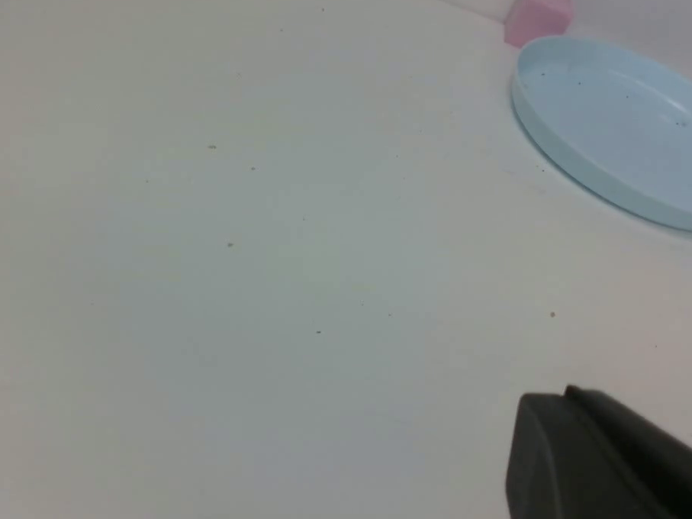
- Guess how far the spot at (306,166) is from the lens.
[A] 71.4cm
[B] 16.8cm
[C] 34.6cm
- C
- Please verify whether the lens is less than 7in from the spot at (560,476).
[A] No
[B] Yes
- B
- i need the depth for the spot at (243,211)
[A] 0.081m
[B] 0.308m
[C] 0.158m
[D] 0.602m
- B
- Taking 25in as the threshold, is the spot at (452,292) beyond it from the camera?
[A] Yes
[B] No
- B
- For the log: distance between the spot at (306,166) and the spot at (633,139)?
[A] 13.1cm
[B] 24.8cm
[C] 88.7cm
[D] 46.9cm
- B
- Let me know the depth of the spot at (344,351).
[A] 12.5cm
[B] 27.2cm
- B
